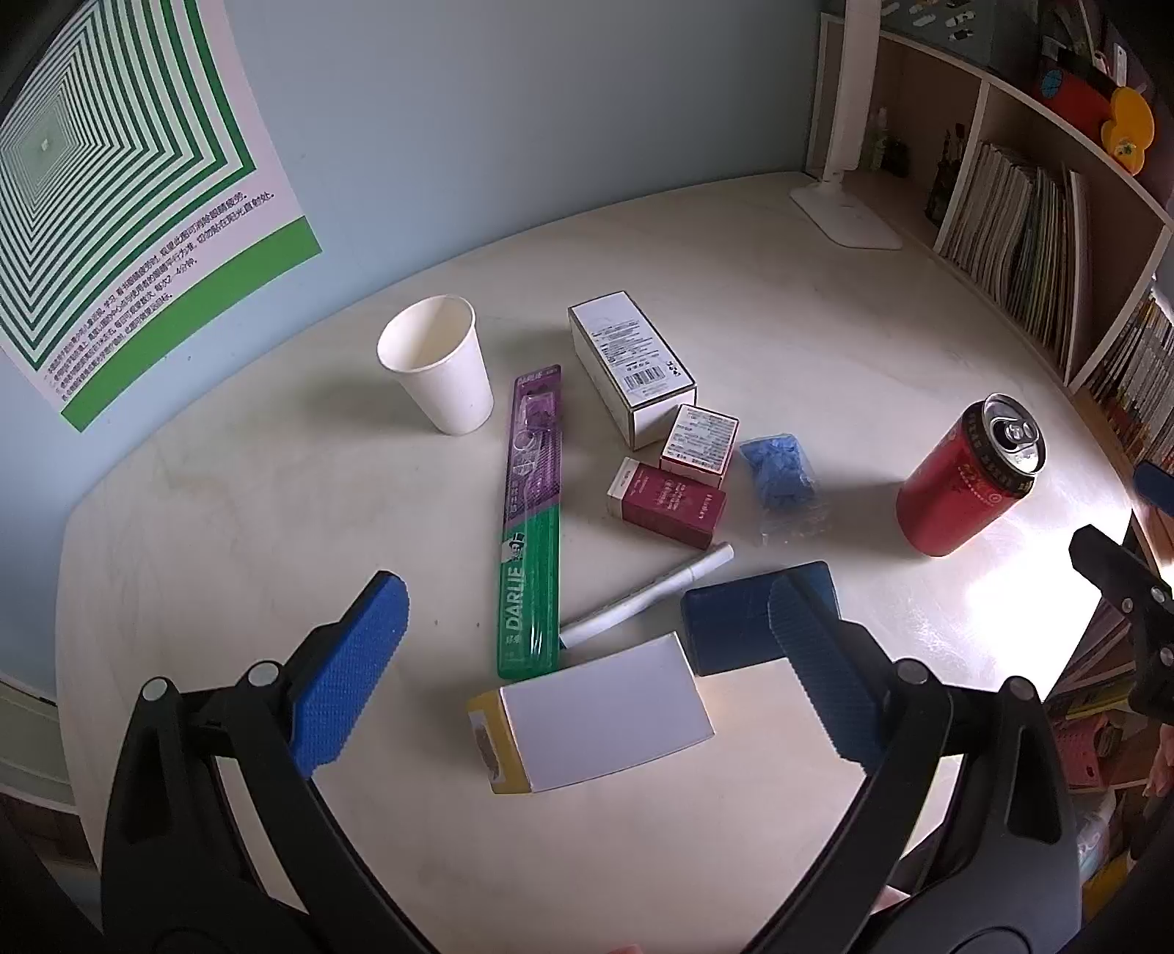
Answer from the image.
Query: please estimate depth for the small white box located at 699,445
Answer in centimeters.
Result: About 25.1cm.
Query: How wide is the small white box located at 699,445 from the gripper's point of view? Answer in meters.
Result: About 0.037m.
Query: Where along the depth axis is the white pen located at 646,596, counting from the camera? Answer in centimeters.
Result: About 23.8cm.
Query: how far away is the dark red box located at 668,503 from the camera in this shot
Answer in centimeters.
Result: About 24.7cm.
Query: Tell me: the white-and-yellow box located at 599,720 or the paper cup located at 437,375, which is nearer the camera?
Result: The white-and-yellow box.
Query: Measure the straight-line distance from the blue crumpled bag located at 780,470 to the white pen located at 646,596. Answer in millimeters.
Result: About 112mm.
